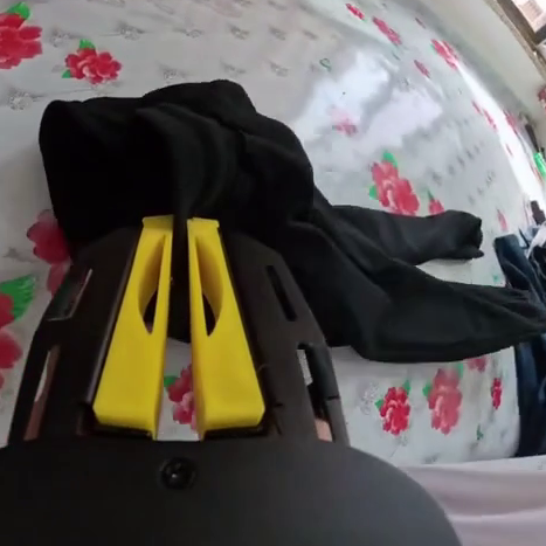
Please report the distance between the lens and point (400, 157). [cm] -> It's about 79.6 cm away.
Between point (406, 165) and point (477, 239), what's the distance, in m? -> Straight line: 0.272 m.
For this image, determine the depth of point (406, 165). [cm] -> Roughly 79.9 cm from the viewpoint.
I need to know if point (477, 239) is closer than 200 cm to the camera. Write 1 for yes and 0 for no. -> 1
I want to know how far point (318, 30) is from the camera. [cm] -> I'd say 79.9 cm.
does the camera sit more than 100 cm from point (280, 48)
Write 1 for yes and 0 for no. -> 0
